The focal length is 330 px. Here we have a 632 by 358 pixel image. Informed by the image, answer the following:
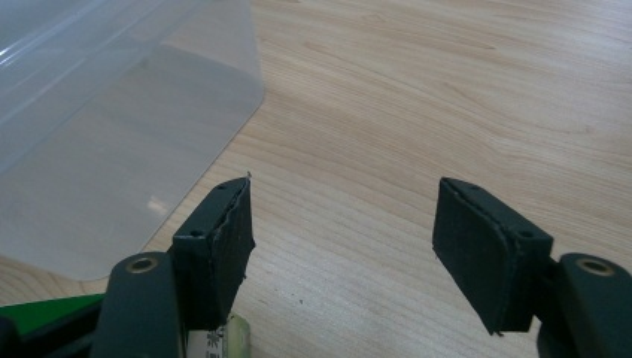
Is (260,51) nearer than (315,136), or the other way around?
(315,136)

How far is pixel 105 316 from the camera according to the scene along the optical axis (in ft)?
0.169

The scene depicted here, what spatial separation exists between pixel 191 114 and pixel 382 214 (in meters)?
0.118

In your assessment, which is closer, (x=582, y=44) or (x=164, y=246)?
(x=164, y=246)

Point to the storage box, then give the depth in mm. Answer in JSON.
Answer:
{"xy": [112, 127], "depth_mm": 132}

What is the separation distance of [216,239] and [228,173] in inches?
5.44

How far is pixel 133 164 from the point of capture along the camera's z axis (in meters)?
0.150

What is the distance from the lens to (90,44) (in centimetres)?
10.8

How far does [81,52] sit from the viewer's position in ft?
0.350

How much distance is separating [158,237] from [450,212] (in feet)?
0.514

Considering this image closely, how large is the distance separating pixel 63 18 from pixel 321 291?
0.149 metres

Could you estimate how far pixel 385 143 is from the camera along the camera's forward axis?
0.211 meters

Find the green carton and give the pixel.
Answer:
[45,309]

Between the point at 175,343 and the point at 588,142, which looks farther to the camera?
the point at 588,142

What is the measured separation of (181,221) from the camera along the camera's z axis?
0.186 metres

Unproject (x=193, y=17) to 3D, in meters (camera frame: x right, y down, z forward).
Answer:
(-0.055, -0.073, 0.145)

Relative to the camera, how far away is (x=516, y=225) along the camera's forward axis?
0.070 m

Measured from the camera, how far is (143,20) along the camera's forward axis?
12.3cm

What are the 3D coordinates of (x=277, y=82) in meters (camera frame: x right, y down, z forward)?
(-0.028, -0.073, 0.245)
